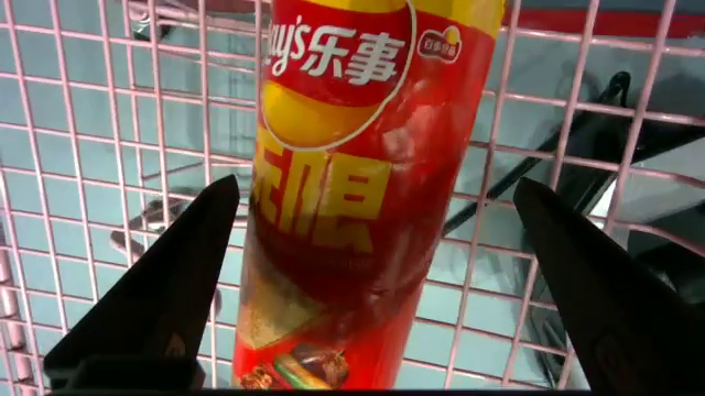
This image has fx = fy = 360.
* **point [652, 218] depth (from camera):** 51.8 cm
* **measured depth of point [653, 215]:** 51.6 cm
* **measured distance point [652, 218] to point [684, 208]:** 4.2 cm
* **point [603, 138] distance from viewpoint:** 59.9 cm
* **point [684, 208] depth estimate:** 50.9 cm
